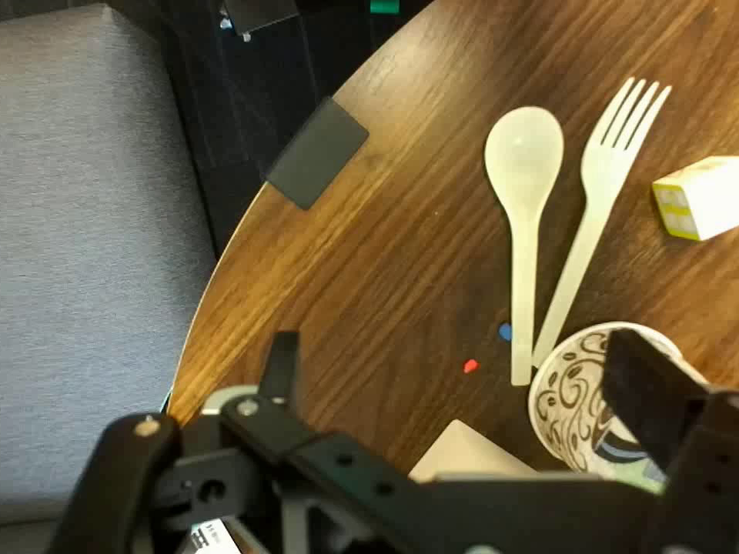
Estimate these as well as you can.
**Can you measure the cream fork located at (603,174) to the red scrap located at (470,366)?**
The red scrap located at (470,366) lies at a distance from the cream fork located at (603,174) of about 120 mm.

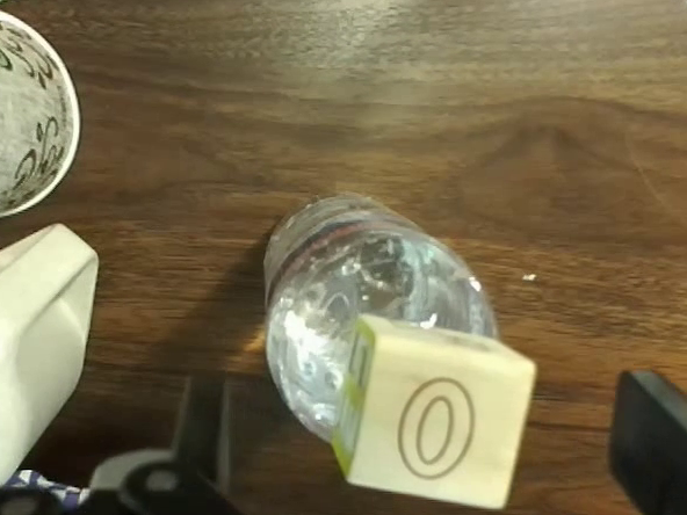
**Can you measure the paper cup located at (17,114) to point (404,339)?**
Point (404,339) lies at a distance from the paper cup located at (17,114) of about 201 mm.

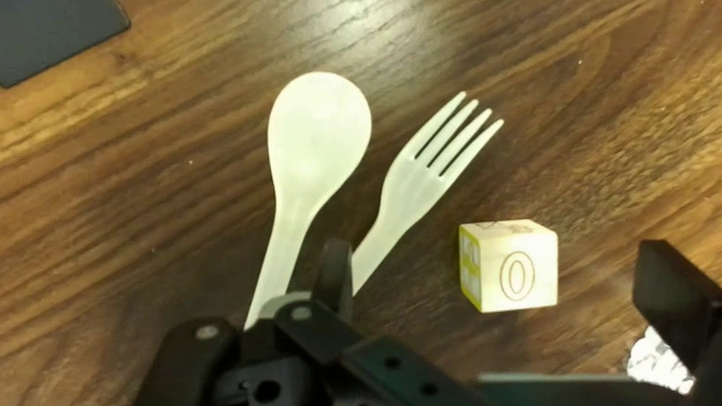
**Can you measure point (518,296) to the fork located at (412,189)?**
The fork located at (412,189) lies at a distance from point (518,296) of about 58 mm.

